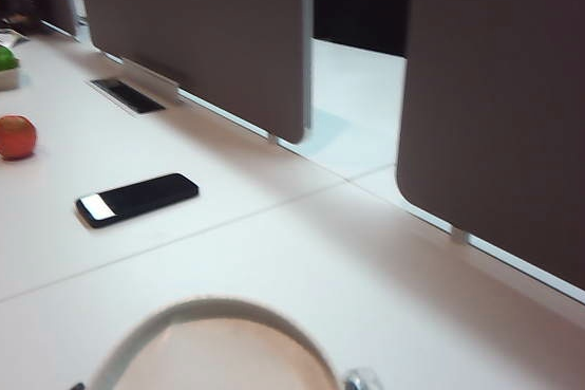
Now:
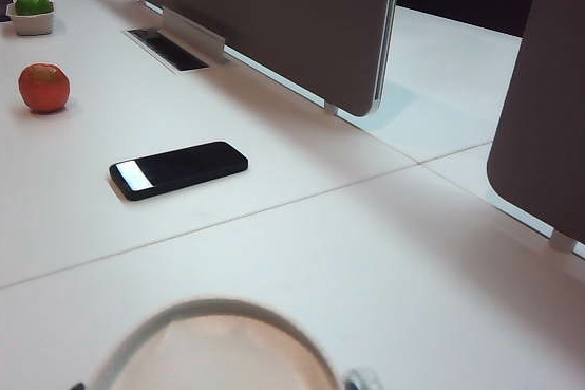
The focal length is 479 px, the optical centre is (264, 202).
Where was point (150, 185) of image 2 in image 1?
[112, 214]
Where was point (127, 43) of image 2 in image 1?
[90, 92]
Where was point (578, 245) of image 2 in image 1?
[471, 237]
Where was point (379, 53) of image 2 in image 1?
[306, 89]
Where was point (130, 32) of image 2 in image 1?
[92, 82]
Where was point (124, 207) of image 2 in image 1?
[88, 234]
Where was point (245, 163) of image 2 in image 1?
[195, 189]
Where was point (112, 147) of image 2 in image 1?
[77, 183]
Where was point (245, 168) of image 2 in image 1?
[196, 194]
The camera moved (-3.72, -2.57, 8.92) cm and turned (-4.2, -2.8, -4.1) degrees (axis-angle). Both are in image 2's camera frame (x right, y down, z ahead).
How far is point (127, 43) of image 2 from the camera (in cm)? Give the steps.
In image 1: (90, 92)
Lens distortion: small
Corrected for the turn = (90, 92) rotated by (4.2, 2.8, 4.1) degrees = (122, 45)
Shift in x = 122 − 127 = -5 px, too small to triangulate
Depth ≈ 112.8 cm
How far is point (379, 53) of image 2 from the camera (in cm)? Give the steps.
In image 1: (306, 89)
Lens distortion: small
Corrected for the turn = (306, 89) rotated by (4.2, 2.8, 4.1) degrees = (340, 55)
Shift in x = 340 − 379 = -39 px
Pixels from centre = 340 − 264 = 76 px
Depth = (focal length × move right − pixels from centre × move ahead) ÷ shift = (479 × (-3.72) − 76 × 8.92) ÷ (-39) = (-1781.88 − 677.92) ÷ (-39) = -2459.8 ÷ (-39) = 63.1 cm
